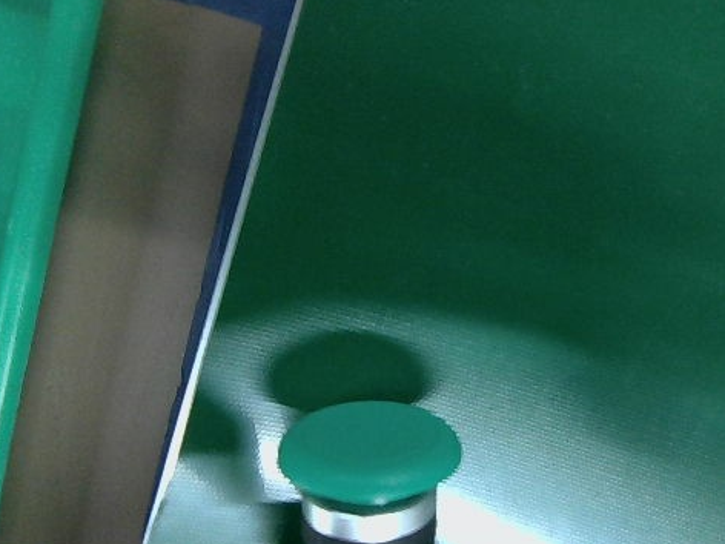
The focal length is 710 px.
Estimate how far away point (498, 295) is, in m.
0.166
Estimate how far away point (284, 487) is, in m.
0.170
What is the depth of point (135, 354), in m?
0.226
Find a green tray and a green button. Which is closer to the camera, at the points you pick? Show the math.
Green tray: pixel (28, 5), depth: about 20.4 cm
Green button: pixel (363, 454), depth: about 15.2 cm
Compare the depths: 15.2 < 20.4
Closer to the camera: green button
